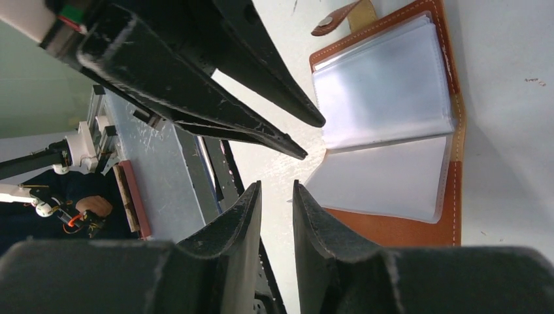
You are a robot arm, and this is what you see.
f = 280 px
- Compute the depth of the spot at pixel (234, 263) in camera coordinates.
- 0.061 metres
- What distance separates the spot at pixel (260, 40) from the camera?
- 0.133 metres
- Is the spot at pixel (390, 244) in front of the spot at pixel (164, 207), as seen from the camera?
- yes
- Please tell me the depth of the spot at pixel (31, 16) as seen from the camera.
- 0.087 metres
